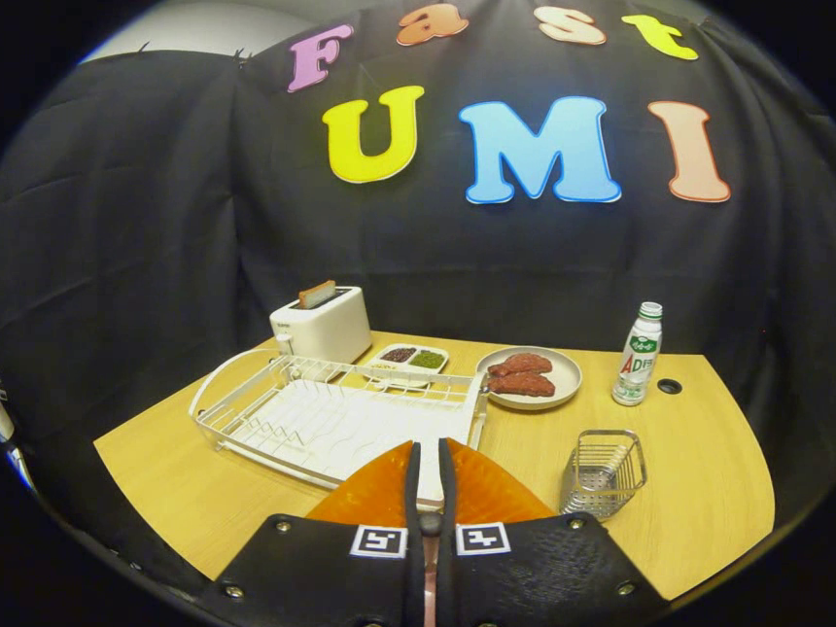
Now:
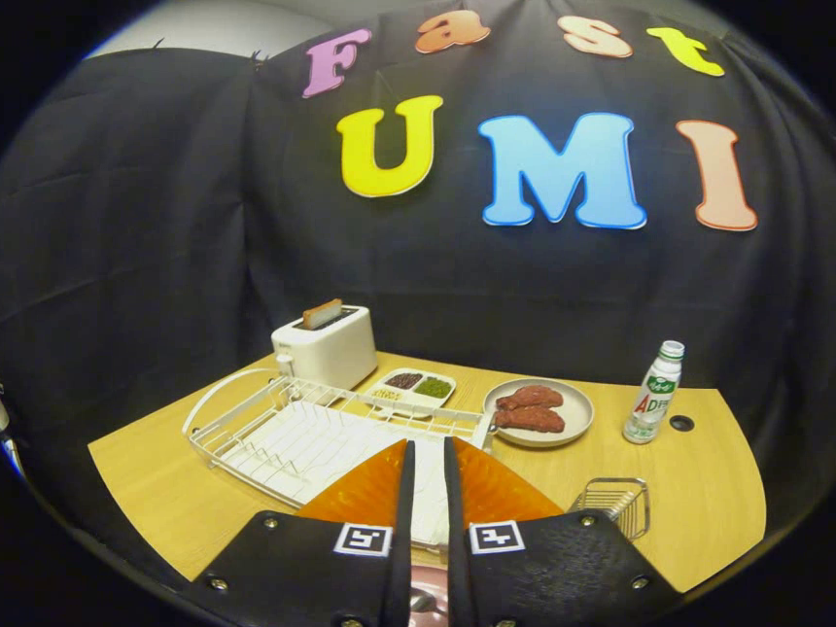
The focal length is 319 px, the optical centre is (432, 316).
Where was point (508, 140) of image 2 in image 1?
[488, 125]
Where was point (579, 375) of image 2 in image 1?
[566, 343]
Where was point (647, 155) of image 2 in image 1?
[621, 134]
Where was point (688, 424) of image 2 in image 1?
[676, 387]
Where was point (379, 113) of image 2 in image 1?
[363, 104]
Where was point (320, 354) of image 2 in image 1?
[317, 331]
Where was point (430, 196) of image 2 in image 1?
[415, 180]
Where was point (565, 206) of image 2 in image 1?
[543, 183]
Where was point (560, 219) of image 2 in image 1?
[539, 195]
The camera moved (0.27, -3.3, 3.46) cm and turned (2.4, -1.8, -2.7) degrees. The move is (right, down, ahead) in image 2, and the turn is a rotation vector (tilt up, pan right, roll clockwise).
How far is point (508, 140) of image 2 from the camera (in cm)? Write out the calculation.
Same point in image 1: (488, 125)
Lens distortion: too large to triangulate
Depth ≈ 59.9 cm
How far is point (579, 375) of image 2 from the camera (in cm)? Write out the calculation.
Same point in image 1: (566, 343)
Lens distortion: too large to triangulate
Depth ≈ 67.5 cm
